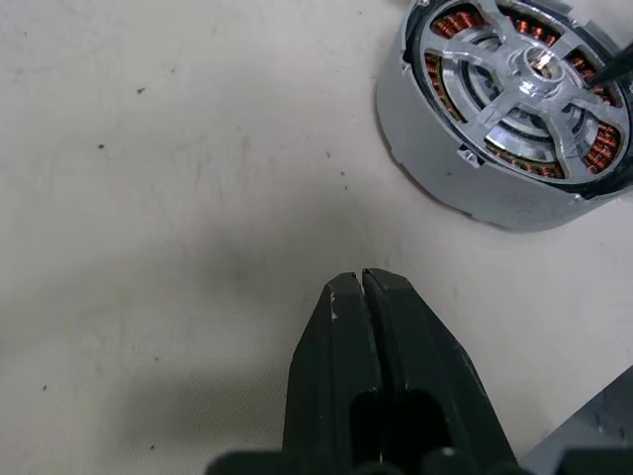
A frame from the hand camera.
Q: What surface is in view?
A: A pale, off-white surface with dark specks and smudges.
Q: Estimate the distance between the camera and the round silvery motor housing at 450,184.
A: approximately 128 millimetres
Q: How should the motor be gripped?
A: By its outer side walls, avoiding the copper windings.
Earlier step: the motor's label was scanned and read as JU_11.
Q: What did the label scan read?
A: JU_11
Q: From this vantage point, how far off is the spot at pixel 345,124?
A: approximately 137 millimetres
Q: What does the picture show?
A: A dark gripper points across a pale, speckled surface toward a round silvery motor with copper windings at the upper right.
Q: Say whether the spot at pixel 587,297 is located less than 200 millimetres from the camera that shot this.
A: yes
